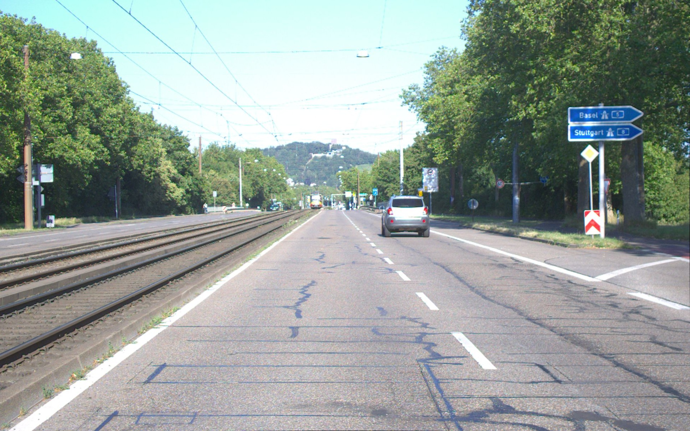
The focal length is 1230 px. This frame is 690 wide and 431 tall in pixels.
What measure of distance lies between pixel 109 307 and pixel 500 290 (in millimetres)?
6484

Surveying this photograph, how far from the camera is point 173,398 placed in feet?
31.2

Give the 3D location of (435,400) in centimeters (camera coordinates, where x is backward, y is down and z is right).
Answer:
(-944, 144, 71)

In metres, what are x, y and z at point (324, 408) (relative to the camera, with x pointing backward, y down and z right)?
(-9.01, 1.44, -0.13)

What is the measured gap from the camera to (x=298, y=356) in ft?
39.2

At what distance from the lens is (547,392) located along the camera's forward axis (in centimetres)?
980

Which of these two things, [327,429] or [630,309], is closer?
[327,429]

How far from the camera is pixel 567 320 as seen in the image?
15709mm

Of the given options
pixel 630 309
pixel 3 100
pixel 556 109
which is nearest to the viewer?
pixel 630 309

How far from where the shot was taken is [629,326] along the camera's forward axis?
49.0ft

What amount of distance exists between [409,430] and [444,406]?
3.01 feet

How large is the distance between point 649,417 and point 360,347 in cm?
448

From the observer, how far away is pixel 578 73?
50455mm

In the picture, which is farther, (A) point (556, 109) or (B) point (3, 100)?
(B) point (3, 100)

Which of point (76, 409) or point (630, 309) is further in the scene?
point (630, 309)

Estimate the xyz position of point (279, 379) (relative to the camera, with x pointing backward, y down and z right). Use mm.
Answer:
(-10493, 1423, -539)

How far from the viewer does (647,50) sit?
46581mm

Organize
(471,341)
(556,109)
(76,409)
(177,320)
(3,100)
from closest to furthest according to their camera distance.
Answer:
(76,409) < (471,341) < (177,320) < (556,109) < (3,100)

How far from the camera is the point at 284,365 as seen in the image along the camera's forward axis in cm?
1132

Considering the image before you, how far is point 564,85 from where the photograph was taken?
51102mm

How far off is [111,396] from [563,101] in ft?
144

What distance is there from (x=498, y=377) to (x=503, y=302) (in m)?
7.82

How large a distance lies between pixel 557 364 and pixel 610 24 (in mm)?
38652
